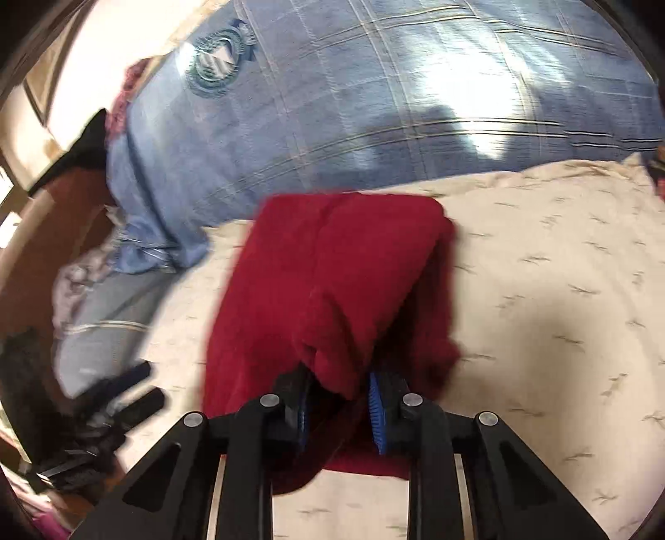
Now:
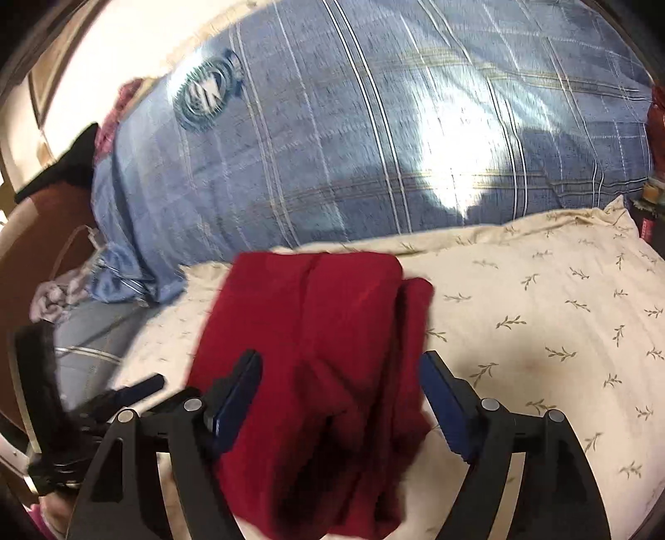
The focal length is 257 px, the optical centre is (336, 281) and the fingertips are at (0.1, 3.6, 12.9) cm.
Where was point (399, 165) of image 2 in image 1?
[415, 114]
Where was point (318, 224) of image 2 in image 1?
[341, 173]
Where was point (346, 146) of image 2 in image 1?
[362, 98]
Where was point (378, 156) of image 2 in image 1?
[394, 106]
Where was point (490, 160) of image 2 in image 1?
[504, 109]
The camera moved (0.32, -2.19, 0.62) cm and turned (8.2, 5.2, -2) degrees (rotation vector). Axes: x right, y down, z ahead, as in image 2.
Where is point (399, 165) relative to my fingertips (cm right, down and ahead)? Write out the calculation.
Match in image 1: (415, 114)
Lens distortion: too large to triangulate
Estimated depth ≈ 27.2 cm
Right of the camera ≈ 7.4 cm
Down from the camera ≈ -13.6 cm
Offset = (right, down, depth) − fingertips = (7.4, -13.6, 27.2) − (0.1, 3.6, 12.9) = (7.3, -17.2, 14.3) cm
Would the fingertips close on that exact spot? no
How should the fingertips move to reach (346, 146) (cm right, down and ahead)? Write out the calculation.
Match in image 1: (362, 98)
Lens distortion: too large to triangulate
Estimated depth ≈ 28.0 cm
Right of the camera ≈ 1.3 cm
Down from the camera ≈ -16.4 cm
Offset = (right, down, depth) − fingertips = (1.3, -16.4, 28.0) − (0.1, 3.6, 12.9) = (1.2, -20.0, 15.1) cm
Would the fingertips close on that exact spot? no
